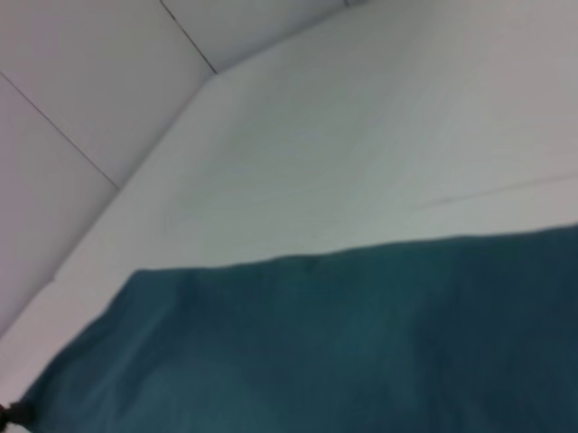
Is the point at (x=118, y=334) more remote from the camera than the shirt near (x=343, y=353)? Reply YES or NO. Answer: YES
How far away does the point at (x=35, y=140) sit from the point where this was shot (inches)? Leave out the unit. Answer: 37.3
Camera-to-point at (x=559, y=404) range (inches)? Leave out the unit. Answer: 10.8
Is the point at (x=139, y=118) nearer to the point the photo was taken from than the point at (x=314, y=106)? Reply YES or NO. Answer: NO
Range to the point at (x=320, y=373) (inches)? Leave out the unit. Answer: 15.3
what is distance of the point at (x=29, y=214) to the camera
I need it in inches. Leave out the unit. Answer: 36.5
